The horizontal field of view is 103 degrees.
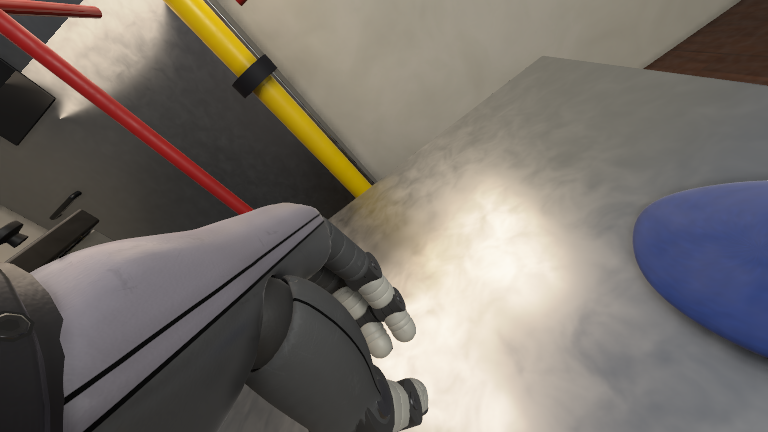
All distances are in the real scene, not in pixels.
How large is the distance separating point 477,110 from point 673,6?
173.6cm

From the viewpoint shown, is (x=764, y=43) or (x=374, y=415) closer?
(x=374, y=415)

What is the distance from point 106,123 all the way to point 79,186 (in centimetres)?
42.5

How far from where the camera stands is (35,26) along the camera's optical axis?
1273 mm

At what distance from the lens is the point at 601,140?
55.9 centimetres

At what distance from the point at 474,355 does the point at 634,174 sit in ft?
1.225

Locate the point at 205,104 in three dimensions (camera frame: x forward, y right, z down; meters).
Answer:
(1.514, -0.887, -0.554)

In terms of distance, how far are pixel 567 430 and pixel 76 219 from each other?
56.39 inches

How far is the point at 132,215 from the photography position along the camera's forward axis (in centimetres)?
176.1

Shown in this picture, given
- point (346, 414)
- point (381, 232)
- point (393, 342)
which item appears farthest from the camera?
point (381, 232)

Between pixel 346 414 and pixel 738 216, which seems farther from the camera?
pixel 738 216

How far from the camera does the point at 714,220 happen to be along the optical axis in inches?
13.93

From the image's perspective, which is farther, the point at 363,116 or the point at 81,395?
the point at 363,116

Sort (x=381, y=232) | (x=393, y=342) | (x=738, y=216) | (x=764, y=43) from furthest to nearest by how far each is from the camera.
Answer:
1. (x=764, y=43)
2. (x=381, y=232)
3. (x=393, y=342)
4. (x=738, y=216)

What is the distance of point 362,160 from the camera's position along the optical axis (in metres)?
1.908

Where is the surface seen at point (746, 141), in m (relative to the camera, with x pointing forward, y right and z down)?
(0.406, 0.483, -0.099)

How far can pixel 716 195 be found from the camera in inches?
14.66

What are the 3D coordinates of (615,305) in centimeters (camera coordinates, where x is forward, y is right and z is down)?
(37.6, 28.6, 11.1)

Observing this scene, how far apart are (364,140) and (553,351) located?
5.320 ft

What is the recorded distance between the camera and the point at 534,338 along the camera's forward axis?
409 millimetres

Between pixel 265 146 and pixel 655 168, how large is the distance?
1.629 m

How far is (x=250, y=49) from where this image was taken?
1.420 meters

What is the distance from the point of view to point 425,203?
781 mm
